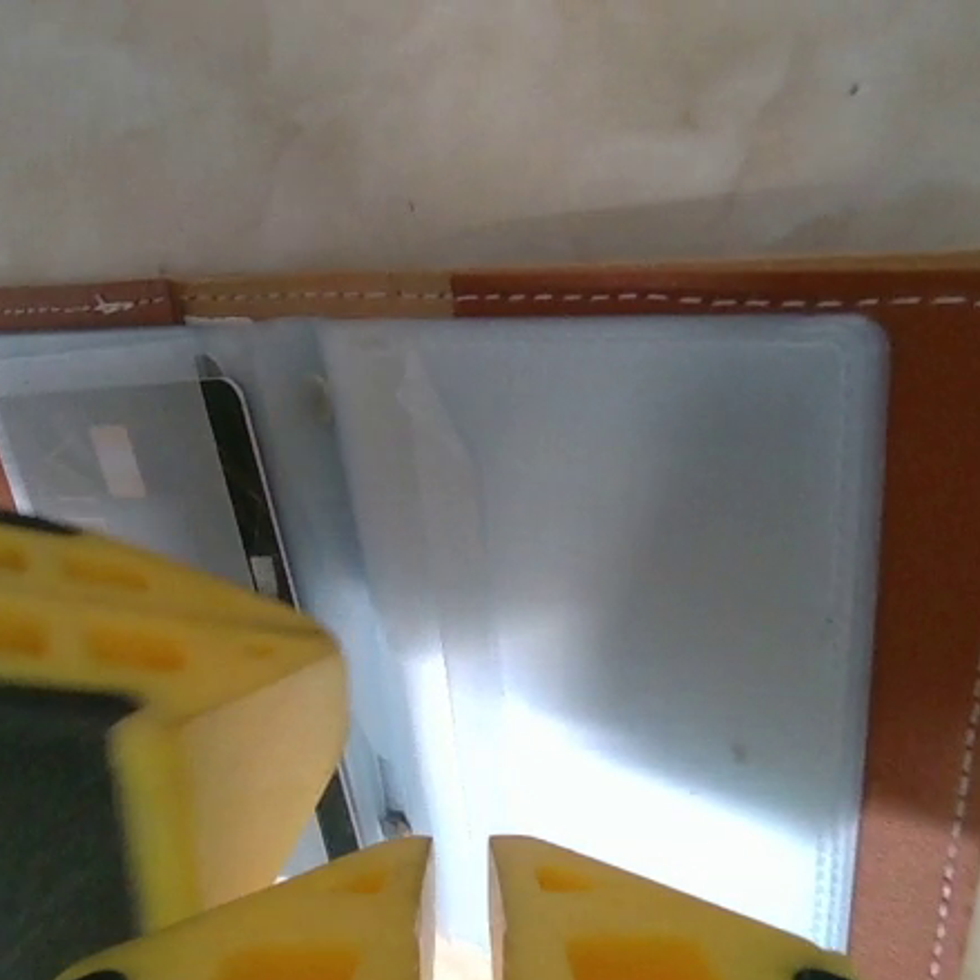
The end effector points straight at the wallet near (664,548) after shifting two centimetres right and three centimetres up.
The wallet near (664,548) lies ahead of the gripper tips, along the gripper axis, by two centimetres.
